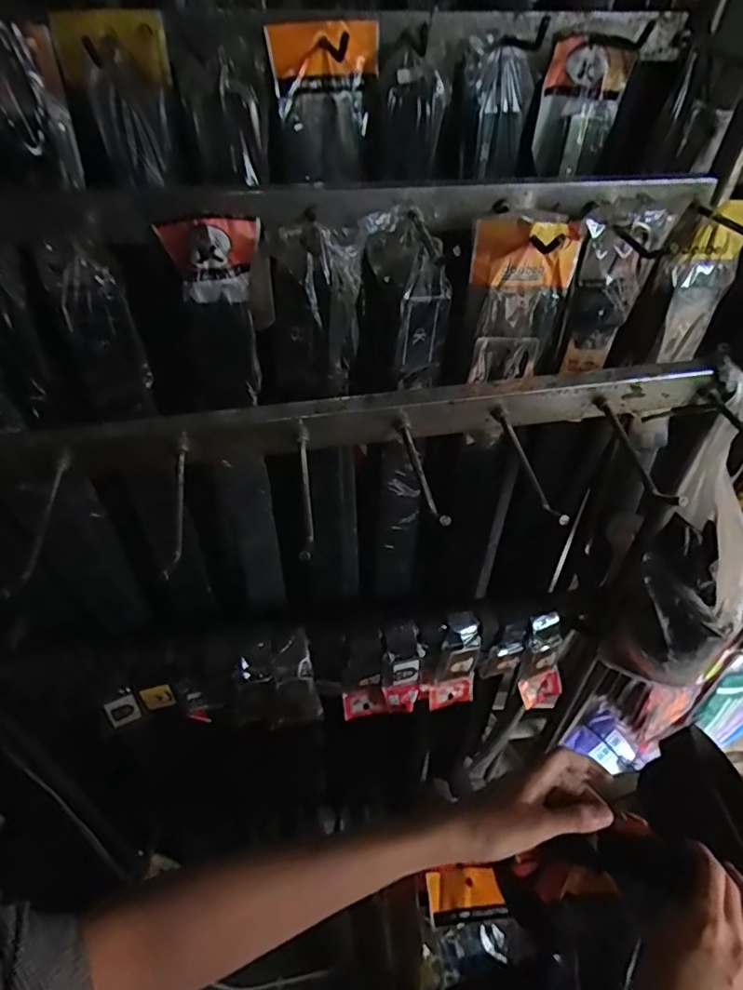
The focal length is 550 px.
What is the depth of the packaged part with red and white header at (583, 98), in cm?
44.3
